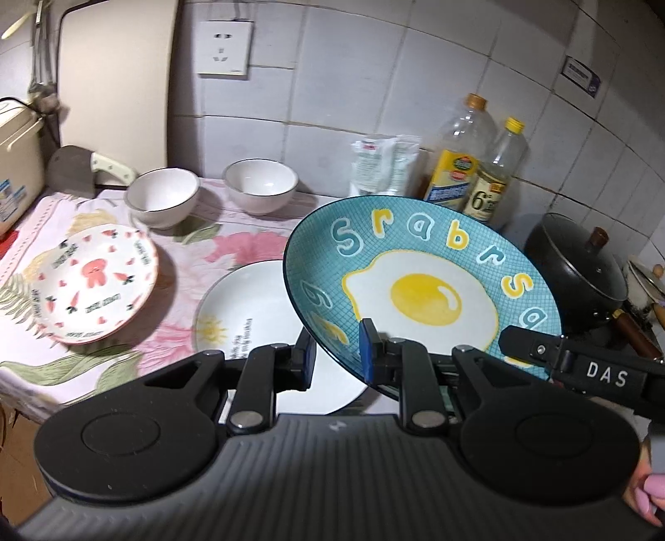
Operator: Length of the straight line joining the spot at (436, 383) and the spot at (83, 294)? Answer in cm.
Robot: 42.3 cm.
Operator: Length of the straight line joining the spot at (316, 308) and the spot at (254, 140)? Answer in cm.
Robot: 42.2 cm.
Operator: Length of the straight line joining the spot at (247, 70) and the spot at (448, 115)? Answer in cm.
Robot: 34.3 cm.
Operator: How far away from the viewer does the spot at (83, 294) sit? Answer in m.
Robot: 0.303 m.
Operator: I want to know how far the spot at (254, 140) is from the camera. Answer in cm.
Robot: 50.2 cm.
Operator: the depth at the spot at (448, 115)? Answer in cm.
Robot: 47.2 cm.
